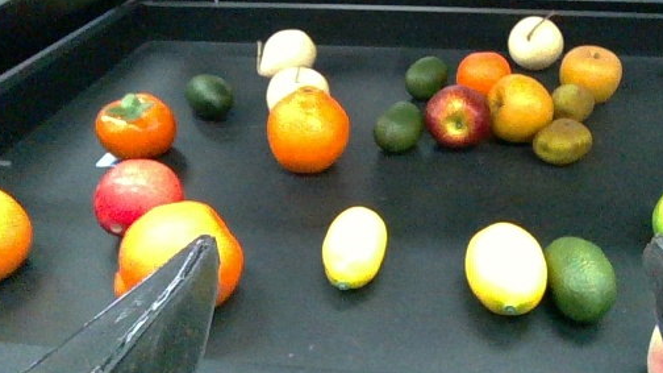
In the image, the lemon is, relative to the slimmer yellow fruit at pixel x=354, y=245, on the right.
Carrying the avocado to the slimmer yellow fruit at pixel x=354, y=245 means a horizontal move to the left in the frame.
